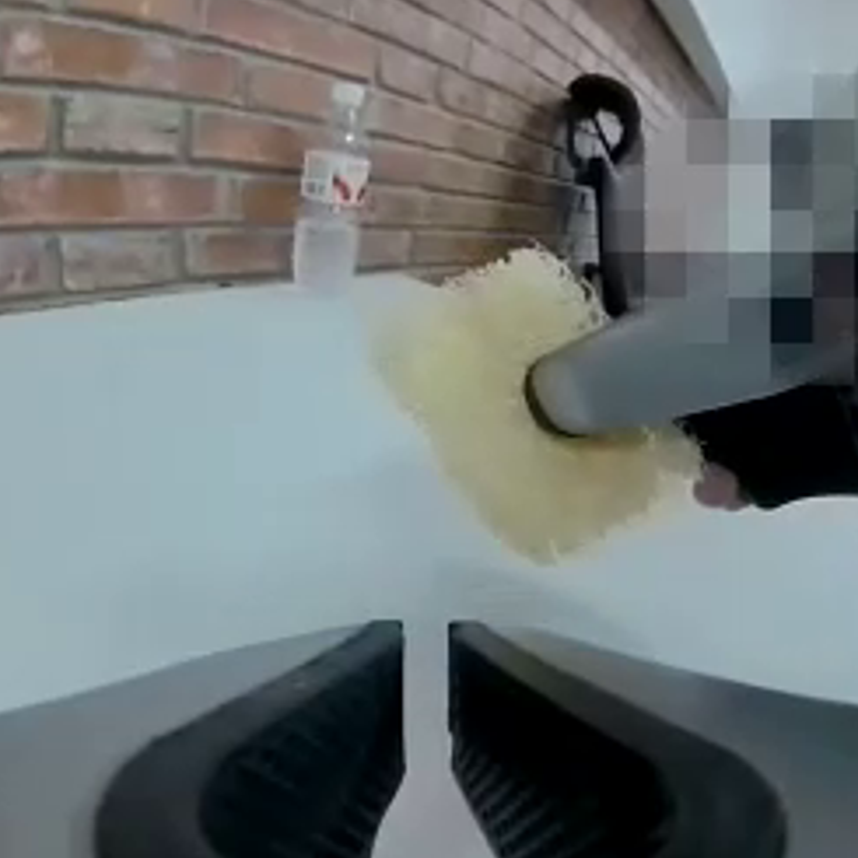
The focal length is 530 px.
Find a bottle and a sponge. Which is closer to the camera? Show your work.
Bottle: at (334, 180), depth ≈ 52.1 cm
Sponge: at (457, 355), depth ≈ 14.5 cm
Depths: 14.5 < 52.1
Closer: sponge
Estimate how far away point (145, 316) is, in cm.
43.1
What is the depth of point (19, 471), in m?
0.215
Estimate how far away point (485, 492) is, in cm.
14.0
